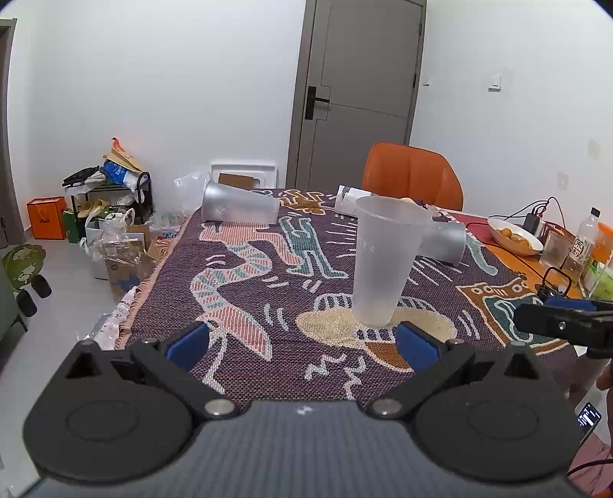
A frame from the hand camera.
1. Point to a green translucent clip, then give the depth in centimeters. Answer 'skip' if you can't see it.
skip
2. From where this photo was taken, how far away is the point at (x=437, y=205)?
About 108.9 cm
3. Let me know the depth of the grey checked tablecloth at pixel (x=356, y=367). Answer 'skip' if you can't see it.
skip
4. Can you measure the point at (x=80, y=349) to the patterned tablecloth at pixel (x=245, y=291)? Answer 'skip' if you can't see it.
About 30.8 cm
